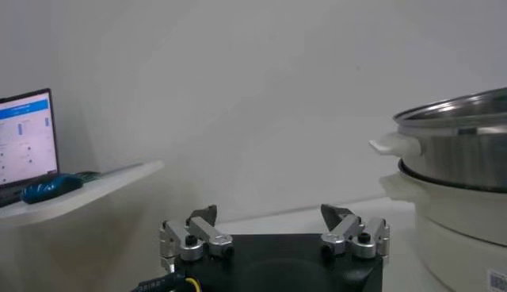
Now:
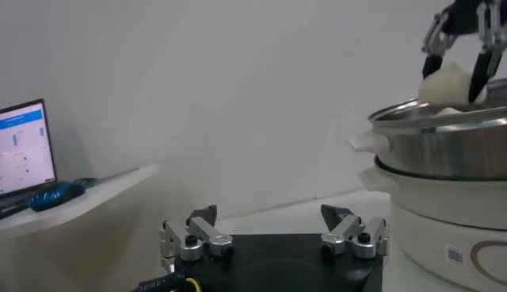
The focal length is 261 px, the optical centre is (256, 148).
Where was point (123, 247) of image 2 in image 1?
[124, 245]
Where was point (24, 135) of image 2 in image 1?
[30, 124]
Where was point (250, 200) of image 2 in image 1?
[257, 203]
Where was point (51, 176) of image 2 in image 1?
[54, 168]
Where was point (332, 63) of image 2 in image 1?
[351, 61]
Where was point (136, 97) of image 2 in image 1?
[144, 91]
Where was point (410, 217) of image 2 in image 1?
[440, 232]
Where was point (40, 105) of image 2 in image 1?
[46, 95]
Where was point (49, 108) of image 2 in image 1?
[55, 98]
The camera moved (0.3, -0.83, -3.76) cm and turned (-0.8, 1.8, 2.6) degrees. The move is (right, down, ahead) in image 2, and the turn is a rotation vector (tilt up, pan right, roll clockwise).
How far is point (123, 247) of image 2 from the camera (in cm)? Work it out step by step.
Same point in image 1: (124, 245)
Lens distortion: small
With the camera's turn undone = (124, 245) rotated by (0.8, -1.8, -2.6) degrees = (119, 249)
Disparity in x = 119 - 123 = -4 px, too small to triangulate
Depth by eye ~ 83.9 cm
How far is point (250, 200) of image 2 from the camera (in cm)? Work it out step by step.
Same point in image 1: (257, 203)
Lens distortion: small
With the camera's turn undone = (257, 203) rotated by (0.8, -1.8, -2.6) degrees = (251, 199)
Disparity in x = 251 - 250 = 1 px, too small to triangulate
Depth by eye ~ 75.5 cm
